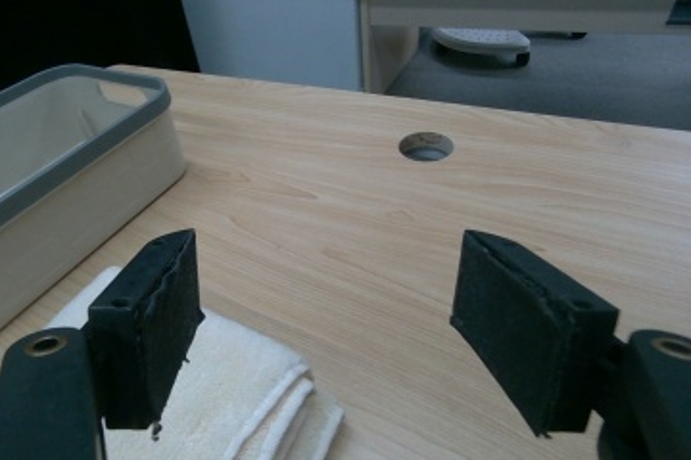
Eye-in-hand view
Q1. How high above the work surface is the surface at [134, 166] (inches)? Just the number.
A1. 1.8

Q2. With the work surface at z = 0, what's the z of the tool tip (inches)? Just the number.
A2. 5.8

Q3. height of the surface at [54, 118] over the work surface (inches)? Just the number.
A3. 1.7

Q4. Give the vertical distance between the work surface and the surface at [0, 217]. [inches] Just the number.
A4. 3.1

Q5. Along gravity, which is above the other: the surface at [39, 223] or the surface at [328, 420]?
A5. surface at [39, 223]

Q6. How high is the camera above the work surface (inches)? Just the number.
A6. 9.0

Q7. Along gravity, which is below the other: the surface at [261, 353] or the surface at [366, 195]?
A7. surface at [366, 195]

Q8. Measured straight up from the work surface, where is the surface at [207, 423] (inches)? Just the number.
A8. 1.7

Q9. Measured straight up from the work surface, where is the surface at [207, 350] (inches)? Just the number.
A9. 2.0

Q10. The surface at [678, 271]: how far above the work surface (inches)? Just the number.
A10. 0.0

